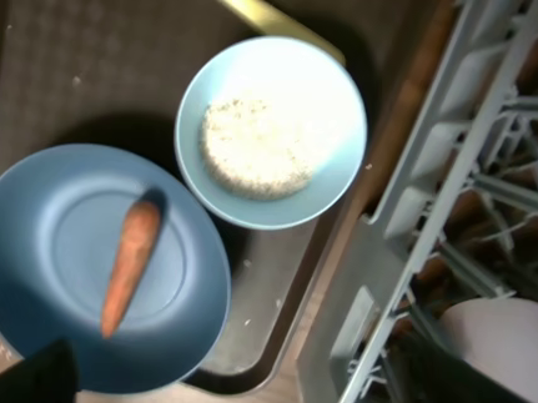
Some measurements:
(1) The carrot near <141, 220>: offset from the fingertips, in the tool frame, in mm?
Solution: 66 left, then 54 down, then 205 forward
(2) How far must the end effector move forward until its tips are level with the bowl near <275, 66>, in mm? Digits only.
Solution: 210
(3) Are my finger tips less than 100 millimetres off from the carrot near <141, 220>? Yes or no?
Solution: no
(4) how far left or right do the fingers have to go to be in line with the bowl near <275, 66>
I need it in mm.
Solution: 29 right
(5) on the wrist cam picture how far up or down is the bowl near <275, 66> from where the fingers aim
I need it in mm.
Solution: 54 up
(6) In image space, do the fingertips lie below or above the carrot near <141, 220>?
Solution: below
